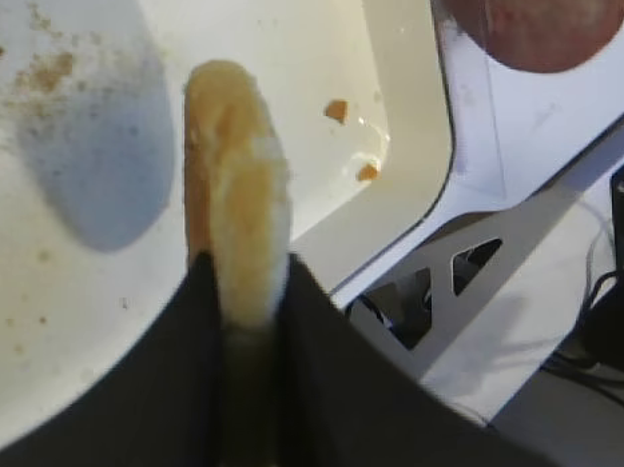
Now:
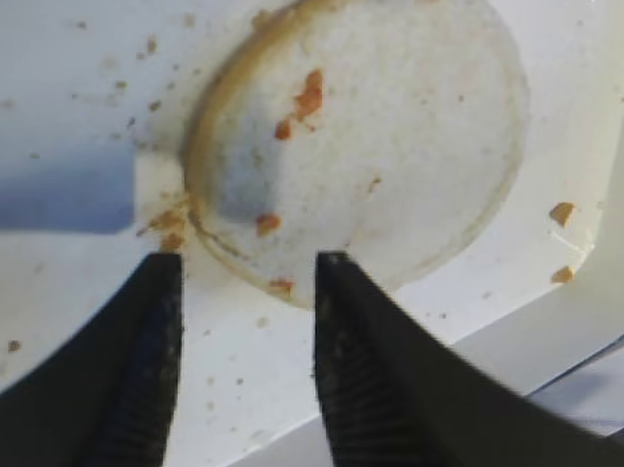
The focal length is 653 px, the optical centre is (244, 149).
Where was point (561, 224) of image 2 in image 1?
[341, 122]
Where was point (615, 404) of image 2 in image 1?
[542, 319]
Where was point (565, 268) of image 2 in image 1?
[367, 166]
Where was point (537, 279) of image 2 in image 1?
[341, 178]
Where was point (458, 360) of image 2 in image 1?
on the gripper
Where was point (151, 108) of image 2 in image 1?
out of view
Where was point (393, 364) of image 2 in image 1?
on the gripper
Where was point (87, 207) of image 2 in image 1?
out of view
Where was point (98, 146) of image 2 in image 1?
out of view
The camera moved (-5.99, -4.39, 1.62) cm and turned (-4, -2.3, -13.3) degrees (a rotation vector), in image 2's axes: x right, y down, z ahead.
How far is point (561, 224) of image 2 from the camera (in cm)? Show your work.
In image 1: (341, 122)
Lens distortion: small
Corrected for the turn = (341, 122) rotated by (4, 2.3, 13.3) degrees = (377, 103)
Disparity in x = 377 − 561 = -184 px
Pixels from centre = 377 − 244 = 133 px
Depth = (focal length × move right − pixels from centre × move ahead) / disparity = (653 × (-5.99) − 133 × 1.62) / (-184) = (-3911.47 − 215.46) / (-184) = -4126.93 / (-184) = 22.4 cm
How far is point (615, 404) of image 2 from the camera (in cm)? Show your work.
In image 1: (542, 319)
Lens distortion: small
Corrected for the turn = (542, 319) rotated by (4, 2.3, 13.3) degrees = (526, 341)
Disparity in x = 526 − 615 = -89 px
Pixels from centre = 526 − 244 = 282 px
Depth = (focal length × move right − pixels from centre × move ahead) / disparity = (653 × (-5.99) − 282 × 1.62) / (-89) = (-3911.47 − 456.84) / (-89) = -4368.31 / (-89) = 49.1 cm
